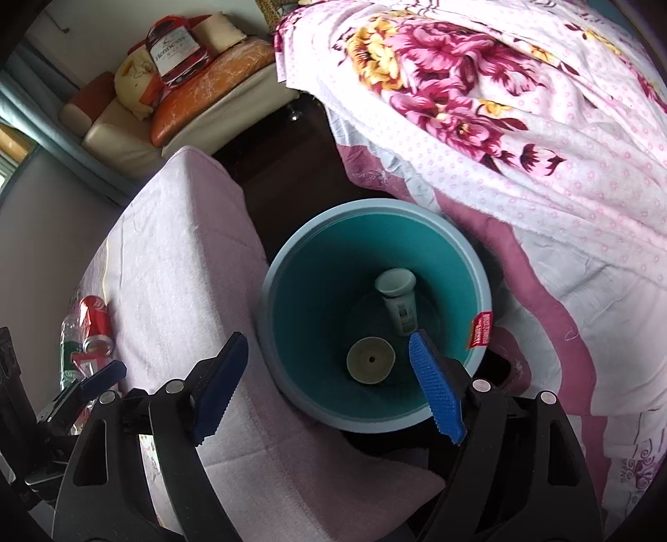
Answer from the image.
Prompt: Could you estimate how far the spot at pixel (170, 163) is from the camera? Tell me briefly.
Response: It's 15.0 inches away.

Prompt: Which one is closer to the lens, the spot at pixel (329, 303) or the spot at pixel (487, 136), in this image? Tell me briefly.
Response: The nearer one is the spot at pixel (487, 136).

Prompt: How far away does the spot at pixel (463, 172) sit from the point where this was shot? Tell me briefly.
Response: Around 8.0 inches.

